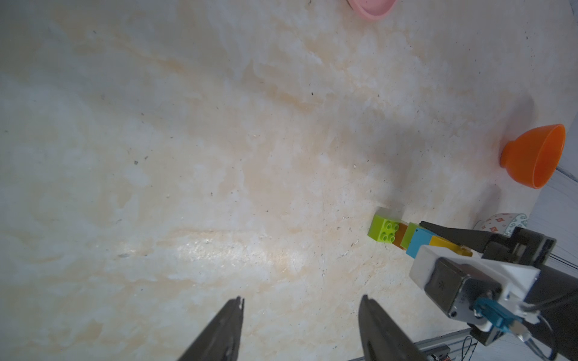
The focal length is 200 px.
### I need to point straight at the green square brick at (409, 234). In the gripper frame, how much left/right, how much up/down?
Right: 15.2 centimetres, down: 8.3 centimetres.

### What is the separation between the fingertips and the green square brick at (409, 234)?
23.1 centimetres.

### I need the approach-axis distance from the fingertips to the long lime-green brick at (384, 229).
16.5 centimetres.

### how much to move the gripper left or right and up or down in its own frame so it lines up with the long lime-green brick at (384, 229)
Right: 12.4 centimetres, down: 8.5 centimetres.

